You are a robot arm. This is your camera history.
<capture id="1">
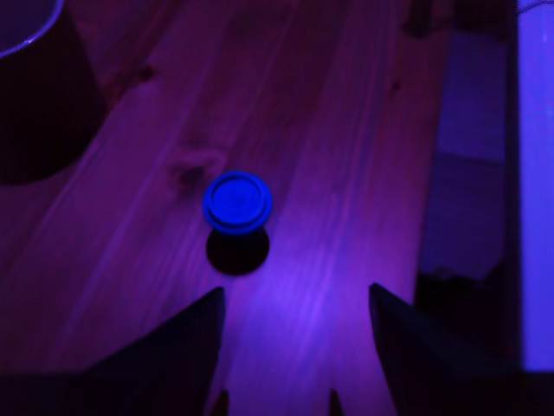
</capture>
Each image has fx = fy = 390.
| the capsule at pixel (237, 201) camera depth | 20.3 centimetres |
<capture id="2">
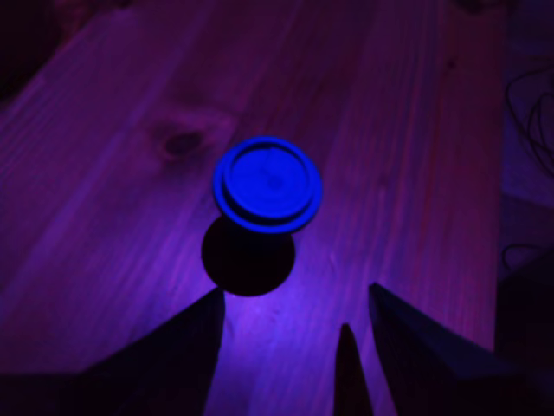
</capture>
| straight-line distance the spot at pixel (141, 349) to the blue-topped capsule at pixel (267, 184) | 6.2 centimetres |
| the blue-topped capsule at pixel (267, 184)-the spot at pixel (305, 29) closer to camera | the blue-topped capsule at pixel (267, 184) |
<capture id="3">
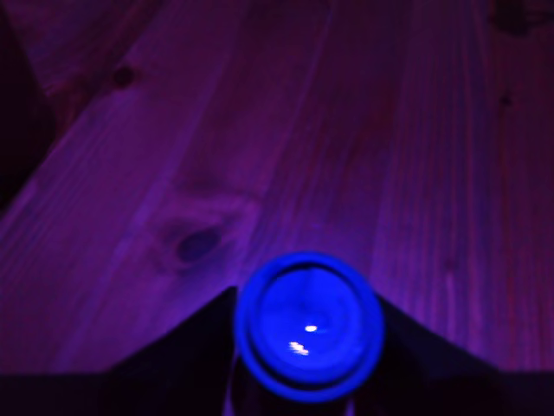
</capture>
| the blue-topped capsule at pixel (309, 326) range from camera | 9.5 centimetres |
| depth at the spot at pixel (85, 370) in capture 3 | 12.3 centimetres |
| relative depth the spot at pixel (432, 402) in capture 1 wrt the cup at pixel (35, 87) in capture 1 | -13.0 centimetres |
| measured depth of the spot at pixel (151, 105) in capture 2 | 18.4 centimetres |
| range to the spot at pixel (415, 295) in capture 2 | 16.1 centimetres |
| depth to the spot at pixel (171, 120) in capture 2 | 18.2 centimetres |
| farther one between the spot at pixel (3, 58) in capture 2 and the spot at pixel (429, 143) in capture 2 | the spot at pixel (429, 143) in capture 2 |
